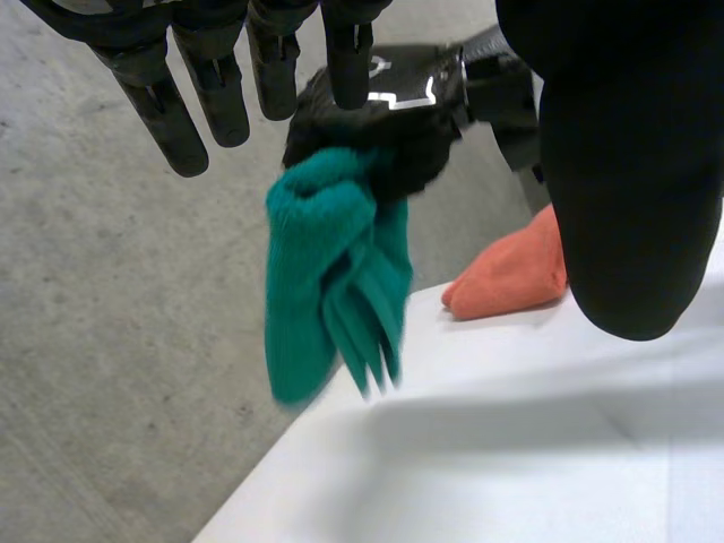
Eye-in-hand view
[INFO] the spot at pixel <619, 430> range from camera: 36.2 centimetres
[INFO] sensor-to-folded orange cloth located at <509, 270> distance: 63.9 centimetres
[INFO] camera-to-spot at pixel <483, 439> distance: 43.8 centimetres
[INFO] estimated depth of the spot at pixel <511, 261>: 64.7 centimetres
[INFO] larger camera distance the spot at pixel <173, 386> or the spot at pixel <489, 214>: the spot at pixel <489, 214>
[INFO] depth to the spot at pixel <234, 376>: 68.6 centimetres
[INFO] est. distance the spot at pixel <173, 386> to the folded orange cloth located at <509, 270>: 50.4 centimetres
